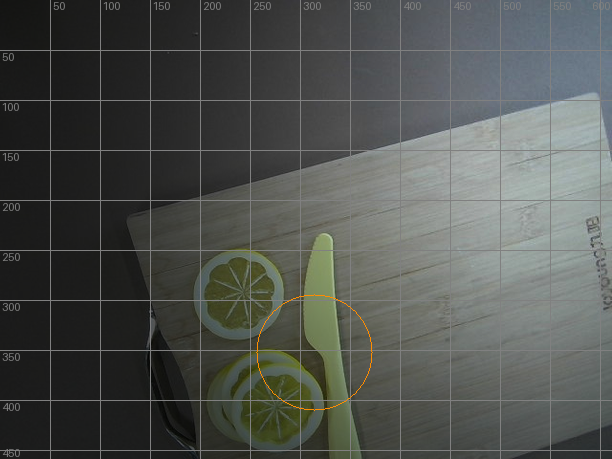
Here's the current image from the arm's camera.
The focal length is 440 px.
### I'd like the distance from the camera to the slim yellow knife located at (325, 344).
The z-distance from the camera to the slim yellow knife located at (325, 344) is 29.6cm.

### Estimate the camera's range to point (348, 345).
Seen from the camera, point (348, 345) lies at a depth of 30.3cm.

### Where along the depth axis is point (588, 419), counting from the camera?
The depth of point (588, 419) is 32.1cm.

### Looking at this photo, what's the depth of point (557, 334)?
Seen from the camera, point (557, 334) lies at a depth of 31.5cm.

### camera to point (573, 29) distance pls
The camera is separated from point (573, 29) by 31.3cm.

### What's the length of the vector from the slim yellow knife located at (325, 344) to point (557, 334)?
From the slim yellow knife located at (325, 344) to point (557, 334) it is 16.6cm.

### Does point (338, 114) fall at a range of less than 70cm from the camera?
yes

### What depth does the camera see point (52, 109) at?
From where the picture was taken, point (52, 109) is about 28.4cm away.

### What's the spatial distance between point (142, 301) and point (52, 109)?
distance from point (142, 301) to point (52, 109) is roughly 13.7cm

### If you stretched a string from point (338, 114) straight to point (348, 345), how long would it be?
A straight line from point (338, 114) to point (348, 345) would be 15.7cm long.

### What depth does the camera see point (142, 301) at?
The depth of point (142, 301) is 29.8cm.

